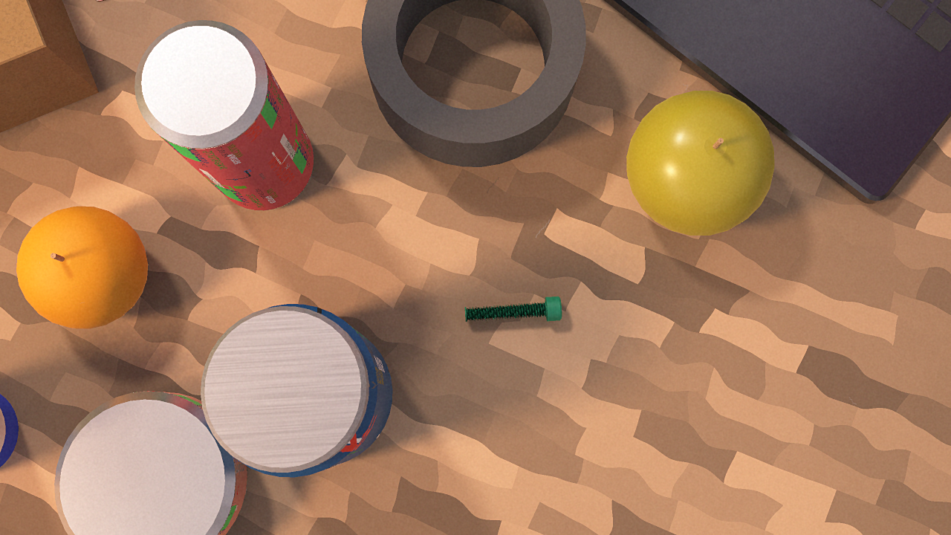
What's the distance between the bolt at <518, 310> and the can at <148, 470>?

around 19.4 cm

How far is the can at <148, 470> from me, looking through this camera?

around 48.3 cm

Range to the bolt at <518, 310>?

around 52.2 cm

